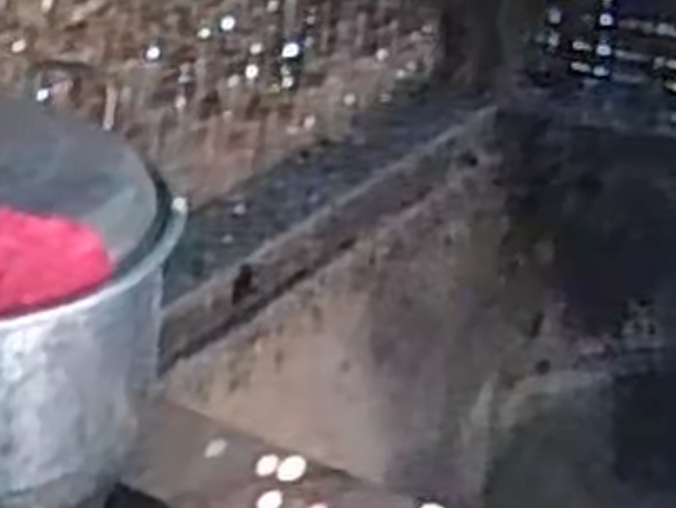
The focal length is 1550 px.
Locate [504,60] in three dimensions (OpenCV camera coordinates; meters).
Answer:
(0.220, -0.256, 2.061)

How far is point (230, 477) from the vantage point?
1095mm

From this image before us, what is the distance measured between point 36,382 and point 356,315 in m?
0.859

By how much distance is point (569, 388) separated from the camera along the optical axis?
212.7 cm

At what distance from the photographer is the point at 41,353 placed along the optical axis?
91.1 centimetres

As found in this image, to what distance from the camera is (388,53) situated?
6.403 feet

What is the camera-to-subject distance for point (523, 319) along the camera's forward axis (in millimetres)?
2088

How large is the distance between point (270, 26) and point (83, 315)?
0.803 meters

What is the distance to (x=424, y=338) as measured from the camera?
200.0cm

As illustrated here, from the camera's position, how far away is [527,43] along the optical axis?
2044 millimetres

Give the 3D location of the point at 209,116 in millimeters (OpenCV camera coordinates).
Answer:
(-135, -144, 1621)

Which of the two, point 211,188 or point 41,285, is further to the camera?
point 211,188

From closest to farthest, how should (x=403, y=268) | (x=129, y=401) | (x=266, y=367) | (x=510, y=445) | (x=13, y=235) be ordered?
1. (x=13, y=235)
2. (x=129, y=401)
3. (x=266, y=367)
4. (x=403, y=268)
5. (x=510, y=445)

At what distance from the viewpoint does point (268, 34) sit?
1.663m

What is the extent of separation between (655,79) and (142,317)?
3.880ft

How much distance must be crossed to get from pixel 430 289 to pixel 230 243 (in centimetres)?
42.4

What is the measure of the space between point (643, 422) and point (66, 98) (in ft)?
3.301

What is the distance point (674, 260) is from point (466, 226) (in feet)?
0.891

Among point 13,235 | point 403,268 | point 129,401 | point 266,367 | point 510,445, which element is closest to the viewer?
point 13,235

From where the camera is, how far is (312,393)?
1.705 meters

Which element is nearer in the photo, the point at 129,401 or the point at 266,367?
the point at 129,401

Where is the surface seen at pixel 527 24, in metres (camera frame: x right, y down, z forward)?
(0.248, -0.301, 2.043)
